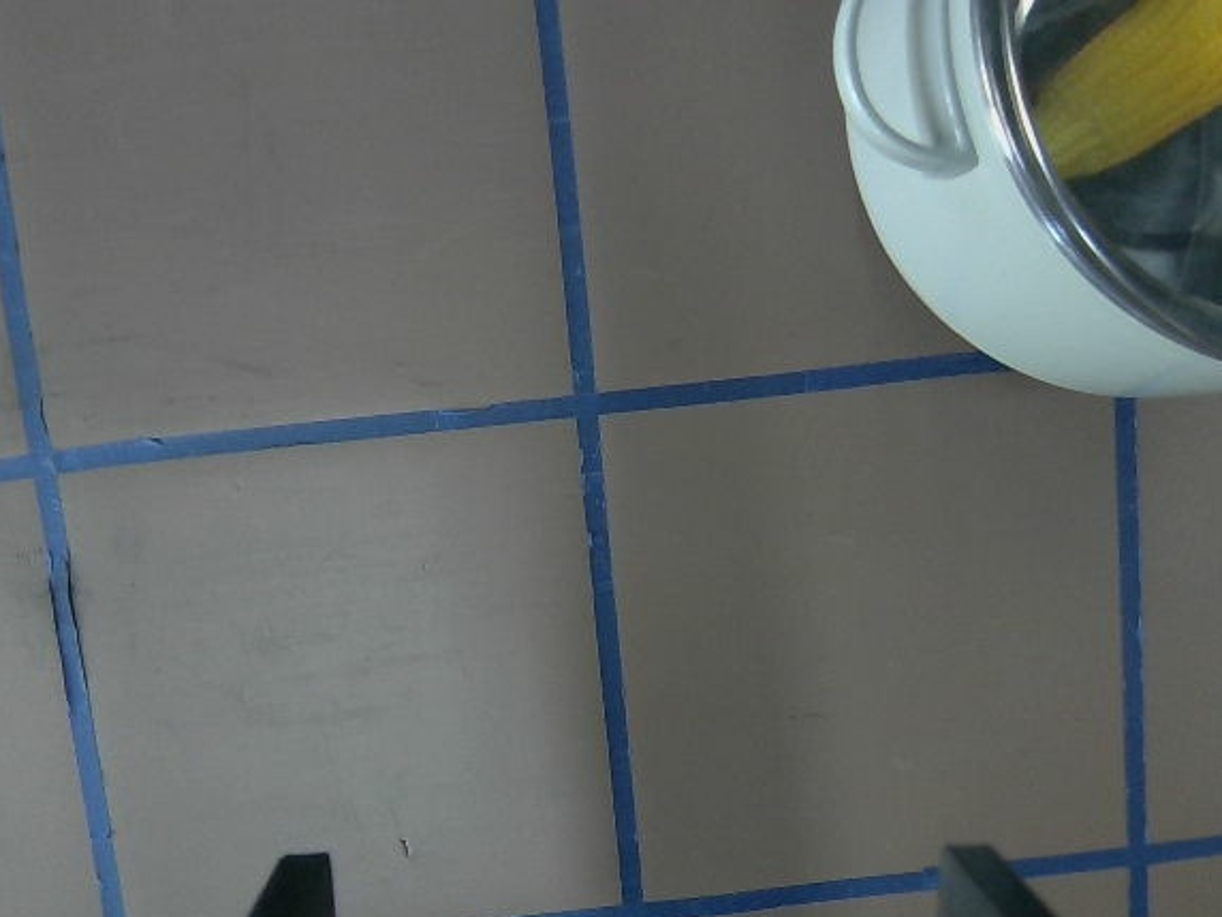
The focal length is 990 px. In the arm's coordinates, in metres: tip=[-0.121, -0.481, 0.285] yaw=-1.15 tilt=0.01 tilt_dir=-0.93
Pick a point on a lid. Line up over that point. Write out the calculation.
Lid: at (1107, 90)
Spot straight below the gripper: (570, 578)
Offset right in the picture ≈ 0.187 m
Offset up in the picture ≈ 0.185 m
Picture right, in the arm's axes = (cos(yaw), sin(yaw)) = (cos(-1.15), sin(-1.15)) = (0.408, -0.913)
Picture up, in the arm's axes = (-sin(yaw), cos(yaw)) = (0.913, 0.408)
Move = offset right × picture right + offset up × picture up = 0.187 × (0.408, -0.913) + 0.185 × (0.913, 0.408) = (0.245, -0.095) m
Target = tip + move = (-0.121, -0.481) + (0.245, -0.095) = (0.124, -0.576) m
Distance to move = √(0.245² + (-0.095)²) = 0.263 m
Lined up before moving (within 0.02 m)? 0.263 ≥ 0.02, so no
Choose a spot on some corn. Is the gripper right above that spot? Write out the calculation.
Corn: at (1150, 75)
Spot straight below the gripper: (570, 578)
Offset right in the picture ≈ 0.202 m
Offset up in the picture ≈ 0.189 m
Picture right, in the arm's axes = (cos(yaw), sin(yaw)) = (cos(-1.15), sin(-1.15)) = (0.408, -0.913)
Picture up, in the arm's axes = (-sin(yaw), cos(yaw)) = (0.913, 0.408)
Move = offset right × picture right + offset up × picture up = 0.202 × (0.408, -0.913) + 0.189 × (0.913, 0.408) = (0.255, -0.107) m
Target = tip + move = (-0.121, -0.481) + (0.255, -0.107) = (0.134, -0.588) m
Distance to move = √(0.255² + (-0.107)²) = 0.277 m
Lined up (within 0.02 m)? 0.277 ≥ 0.02, so no
